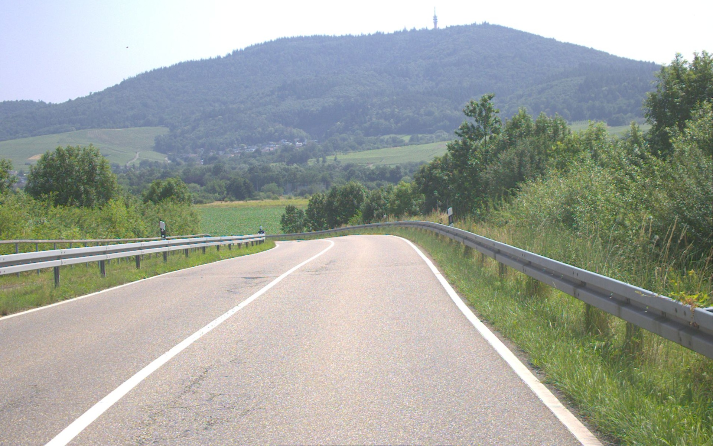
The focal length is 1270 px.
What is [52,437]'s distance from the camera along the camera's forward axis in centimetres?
773

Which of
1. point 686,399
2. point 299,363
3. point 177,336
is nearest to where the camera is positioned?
point 686,399

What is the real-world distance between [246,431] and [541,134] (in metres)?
51.2

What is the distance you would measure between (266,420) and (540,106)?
5272 cm

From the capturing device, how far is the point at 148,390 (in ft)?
31.5

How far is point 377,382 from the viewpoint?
32.4 ft

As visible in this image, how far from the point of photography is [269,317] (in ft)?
52.1

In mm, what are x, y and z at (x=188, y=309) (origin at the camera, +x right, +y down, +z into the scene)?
(-2284, 1247, 17540)

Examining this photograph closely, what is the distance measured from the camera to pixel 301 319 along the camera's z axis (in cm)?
1564

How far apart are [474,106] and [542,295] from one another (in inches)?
1744

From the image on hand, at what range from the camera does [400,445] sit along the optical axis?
7.46 meters

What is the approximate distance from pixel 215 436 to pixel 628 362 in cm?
320

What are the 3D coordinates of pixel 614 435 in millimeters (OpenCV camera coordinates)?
(1556, 1290, 7610)

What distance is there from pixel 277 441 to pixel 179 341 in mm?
5717

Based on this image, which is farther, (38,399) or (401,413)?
(38,399)

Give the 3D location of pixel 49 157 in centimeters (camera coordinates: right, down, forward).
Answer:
(-1430, -285, 5971)

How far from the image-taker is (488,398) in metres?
9.17

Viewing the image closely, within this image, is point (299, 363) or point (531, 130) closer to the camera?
point (299, 363)

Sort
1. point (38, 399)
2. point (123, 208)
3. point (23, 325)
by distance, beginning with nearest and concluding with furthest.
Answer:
point (38, 399), point (23, 325), point (123, 208)

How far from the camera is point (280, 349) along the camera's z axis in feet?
39.8

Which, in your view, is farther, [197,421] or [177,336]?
[177,336]

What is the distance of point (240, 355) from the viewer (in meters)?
11.8

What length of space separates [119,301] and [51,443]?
12.5 m
